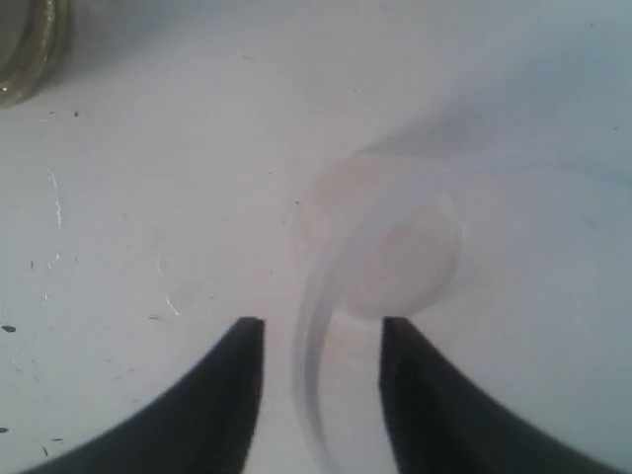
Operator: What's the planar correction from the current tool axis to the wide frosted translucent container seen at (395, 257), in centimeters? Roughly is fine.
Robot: 4 to the right / 3 down
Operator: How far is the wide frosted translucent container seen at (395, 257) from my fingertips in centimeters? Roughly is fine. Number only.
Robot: 13
